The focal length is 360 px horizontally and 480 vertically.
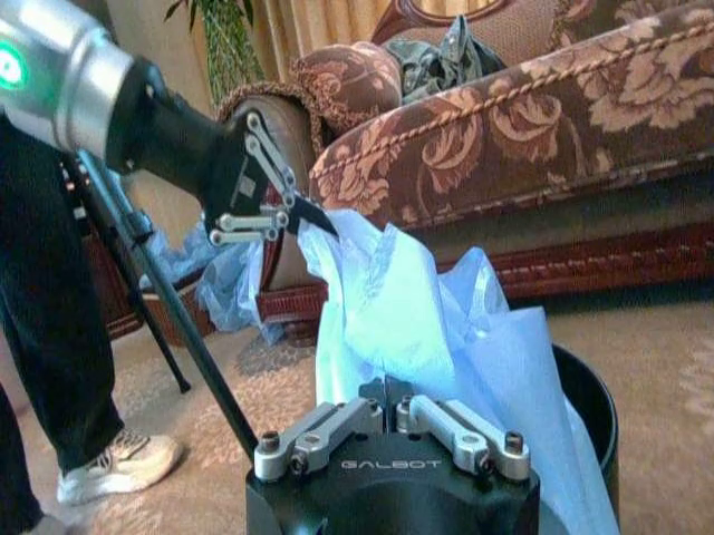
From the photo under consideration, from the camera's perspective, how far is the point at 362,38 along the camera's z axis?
240.0 centimetres

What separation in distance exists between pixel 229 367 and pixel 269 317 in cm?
21.3

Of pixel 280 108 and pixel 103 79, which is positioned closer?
pixel 103 79

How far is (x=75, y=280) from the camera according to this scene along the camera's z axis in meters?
0.767

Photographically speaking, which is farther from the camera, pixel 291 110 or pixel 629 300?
pixel 291 110

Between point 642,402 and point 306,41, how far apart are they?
2.513m

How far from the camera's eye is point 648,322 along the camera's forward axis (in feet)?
2.579

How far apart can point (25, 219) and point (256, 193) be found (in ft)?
2.209

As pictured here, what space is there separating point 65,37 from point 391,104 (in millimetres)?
949

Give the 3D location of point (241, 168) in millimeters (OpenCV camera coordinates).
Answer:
(-95, -63, 287)

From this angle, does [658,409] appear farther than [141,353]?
No

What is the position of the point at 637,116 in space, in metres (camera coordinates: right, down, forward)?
(0.501, -0.216, 0.652)

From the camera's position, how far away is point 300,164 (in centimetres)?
104.6

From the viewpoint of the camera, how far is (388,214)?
2.874ft

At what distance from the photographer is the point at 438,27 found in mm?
1593

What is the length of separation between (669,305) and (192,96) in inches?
112.21

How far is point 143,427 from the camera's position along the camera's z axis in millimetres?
1050

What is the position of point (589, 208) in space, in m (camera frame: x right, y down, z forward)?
(0.493, -0.108, 0.779)

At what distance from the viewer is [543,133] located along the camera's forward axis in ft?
2.354

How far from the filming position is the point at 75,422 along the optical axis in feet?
2.597

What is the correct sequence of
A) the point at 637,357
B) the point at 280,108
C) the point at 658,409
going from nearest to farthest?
the point at 658,409
the point at 637,357
the point at 280,108

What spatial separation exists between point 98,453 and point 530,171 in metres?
1.054

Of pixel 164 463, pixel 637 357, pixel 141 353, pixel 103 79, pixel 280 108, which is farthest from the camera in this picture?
pixel 141 353
